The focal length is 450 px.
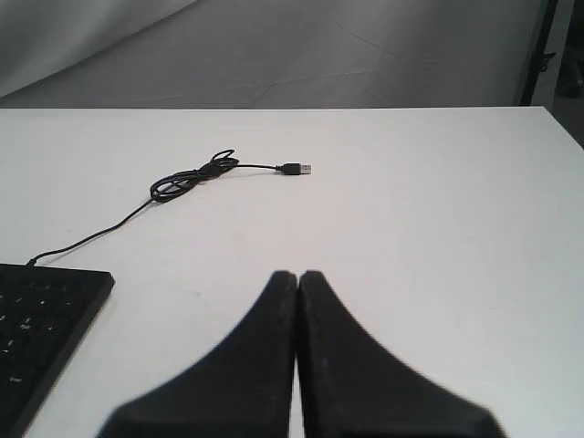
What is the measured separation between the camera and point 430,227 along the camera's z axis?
41.9 cm

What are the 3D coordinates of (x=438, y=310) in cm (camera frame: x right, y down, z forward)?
(10.9, 8.2, 33.6)

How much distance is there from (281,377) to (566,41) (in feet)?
3.626

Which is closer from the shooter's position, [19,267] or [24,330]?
[24,330]

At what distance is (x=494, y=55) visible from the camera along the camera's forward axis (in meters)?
0.982

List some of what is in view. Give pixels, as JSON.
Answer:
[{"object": "cable", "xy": [187, 181]}]

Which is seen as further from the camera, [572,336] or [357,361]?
[572,336]

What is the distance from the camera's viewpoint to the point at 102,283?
0.351 meters

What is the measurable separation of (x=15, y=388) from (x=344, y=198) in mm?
314

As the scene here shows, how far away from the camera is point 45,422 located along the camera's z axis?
27.4 cm

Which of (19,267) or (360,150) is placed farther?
(360,150)

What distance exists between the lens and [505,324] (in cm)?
32.4

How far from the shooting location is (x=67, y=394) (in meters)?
0.291

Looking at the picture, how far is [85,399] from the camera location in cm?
28.8

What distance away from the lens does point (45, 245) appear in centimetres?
41.8

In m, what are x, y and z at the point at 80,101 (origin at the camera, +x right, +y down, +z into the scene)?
(-0.501, -0.236, 1.080)

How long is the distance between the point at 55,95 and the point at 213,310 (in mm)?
939

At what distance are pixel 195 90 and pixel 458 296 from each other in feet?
2.837
